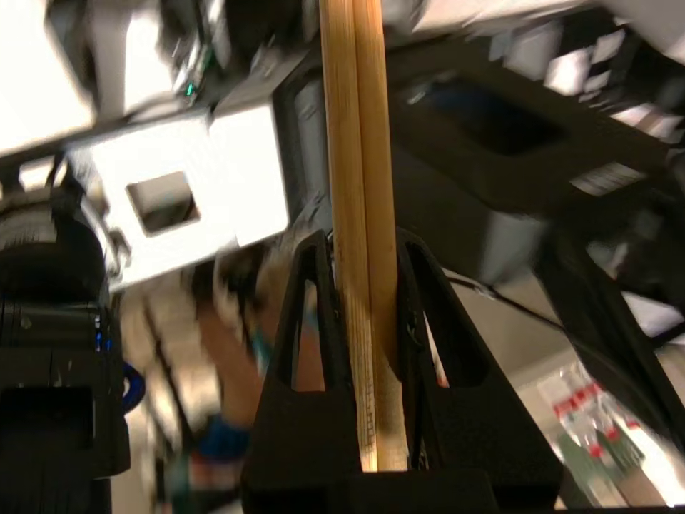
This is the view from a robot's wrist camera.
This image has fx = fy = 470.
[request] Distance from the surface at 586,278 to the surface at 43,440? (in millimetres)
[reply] 314 mm.
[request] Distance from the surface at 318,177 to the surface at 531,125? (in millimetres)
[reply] 193 mm.
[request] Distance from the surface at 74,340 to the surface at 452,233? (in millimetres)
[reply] 246 mm.
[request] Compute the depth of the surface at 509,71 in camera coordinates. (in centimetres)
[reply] 38 cm.
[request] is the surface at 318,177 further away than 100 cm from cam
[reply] No.
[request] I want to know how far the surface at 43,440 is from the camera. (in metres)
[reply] 0.23 m.
